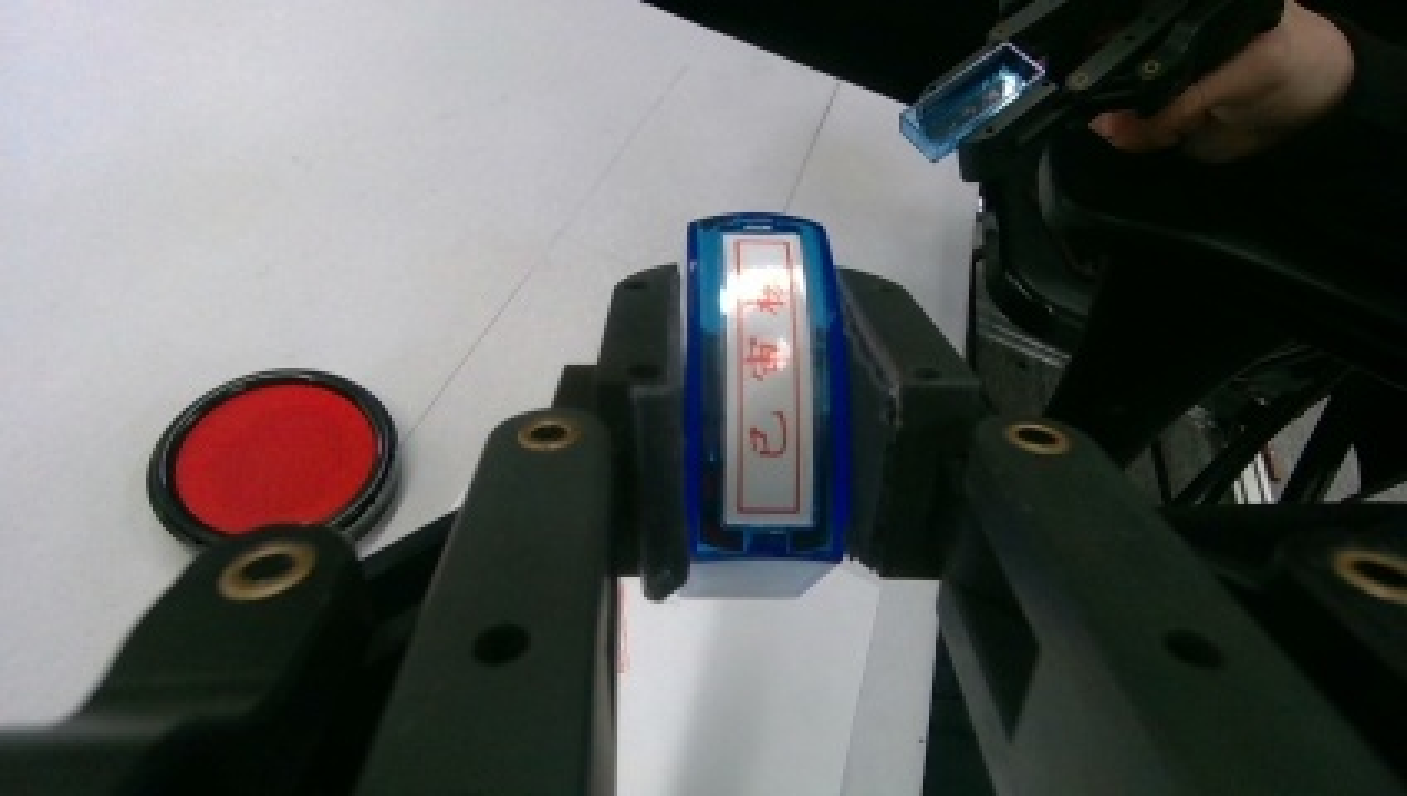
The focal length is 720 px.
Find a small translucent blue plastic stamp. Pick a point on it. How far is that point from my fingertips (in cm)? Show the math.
Where the fingertips would meet: pixel (735, 367), depth ≈ 10.8 cm
Small translucent blue plastic stamp: pixel (993, 77), depth ≈ 27.2 cm
Forward = object depth − fingertip depth = 27.2 − 10.8 = 16.4 cm
Right of the fingertips ≈ 10.6 cm
Down from the fingertips ≈ -11.7 cm
Distance = √(forward² + right² + down²) = √(16.4² + 10.6² + (-11.7)²) = 22.8 cm
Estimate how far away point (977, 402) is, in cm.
8.6
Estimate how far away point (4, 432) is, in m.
0.220
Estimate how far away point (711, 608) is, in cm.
24.2
